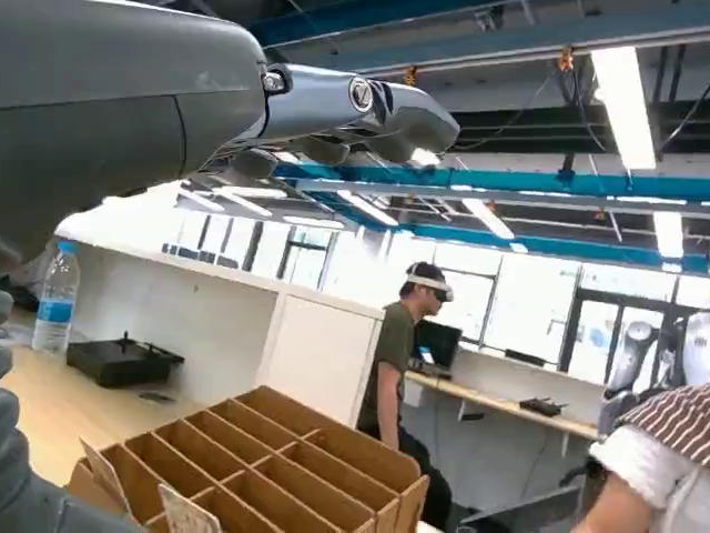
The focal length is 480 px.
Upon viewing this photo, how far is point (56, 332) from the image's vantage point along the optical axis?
0.912 m

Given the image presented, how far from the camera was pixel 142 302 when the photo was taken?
1.044 metres

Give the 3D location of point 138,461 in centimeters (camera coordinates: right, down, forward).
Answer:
(-15.7, 14.1, 33.5)

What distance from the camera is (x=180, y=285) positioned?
3.224 feet

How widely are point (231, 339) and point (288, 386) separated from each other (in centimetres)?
33.1

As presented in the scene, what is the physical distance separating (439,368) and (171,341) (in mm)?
1885

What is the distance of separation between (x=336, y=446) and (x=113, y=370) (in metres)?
0.598

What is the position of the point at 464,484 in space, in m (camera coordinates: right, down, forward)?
(0.533, 1.070, 2.342)

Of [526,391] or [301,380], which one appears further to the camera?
[526,391]

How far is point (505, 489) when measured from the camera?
225.6 cm

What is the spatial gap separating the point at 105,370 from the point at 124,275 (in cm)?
38.0

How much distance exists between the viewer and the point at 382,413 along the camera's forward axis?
1.842 meters

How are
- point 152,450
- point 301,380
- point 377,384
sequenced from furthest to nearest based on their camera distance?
point 377,384 > point 301,380 > point 152,450

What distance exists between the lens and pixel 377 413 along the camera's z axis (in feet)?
6.097

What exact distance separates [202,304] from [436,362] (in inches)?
74.08

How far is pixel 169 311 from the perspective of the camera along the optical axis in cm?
98.3

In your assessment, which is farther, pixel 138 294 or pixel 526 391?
pixel 526 391

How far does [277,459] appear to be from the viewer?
349 millimetres

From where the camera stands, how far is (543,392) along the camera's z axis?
7.671 ft

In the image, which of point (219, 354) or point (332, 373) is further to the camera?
point (219, 354)

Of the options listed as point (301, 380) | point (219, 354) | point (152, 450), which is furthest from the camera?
point (219, 354)

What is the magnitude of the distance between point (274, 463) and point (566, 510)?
7.246 ft

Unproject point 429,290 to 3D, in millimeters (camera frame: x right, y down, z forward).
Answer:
(319, 103, 2068)
